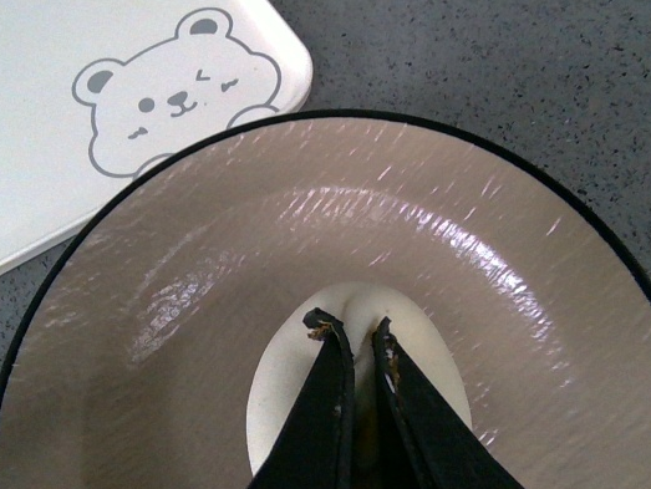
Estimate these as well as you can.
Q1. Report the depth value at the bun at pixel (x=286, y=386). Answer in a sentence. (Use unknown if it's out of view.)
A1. The bun at pixel (x=286, y=386) appears at a camera distance of 0.098 metres.

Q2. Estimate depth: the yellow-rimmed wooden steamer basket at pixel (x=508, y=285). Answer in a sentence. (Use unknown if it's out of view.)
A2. unknown

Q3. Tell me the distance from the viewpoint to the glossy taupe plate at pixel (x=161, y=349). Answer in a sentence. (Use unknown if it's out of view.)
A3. In this image, the depth of the glossy taupe plate at pixel (x=161, y=349) is roughly 0.179 metres.

